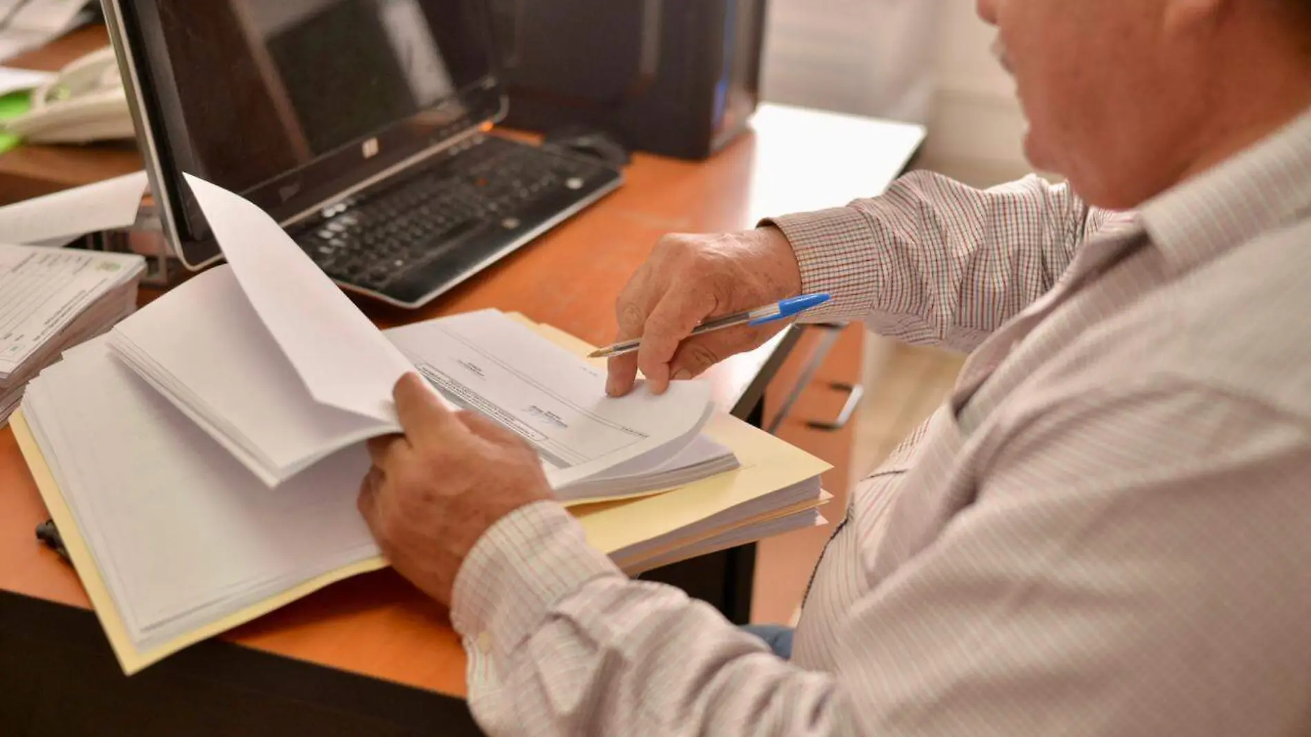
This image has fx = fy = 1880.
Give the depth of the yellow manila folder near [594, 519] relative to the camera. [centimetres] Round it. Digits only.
95
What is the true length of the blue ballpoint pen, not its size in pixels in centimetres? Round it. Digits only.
14
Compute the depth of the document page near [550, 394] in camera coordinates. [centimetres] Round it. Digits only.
104
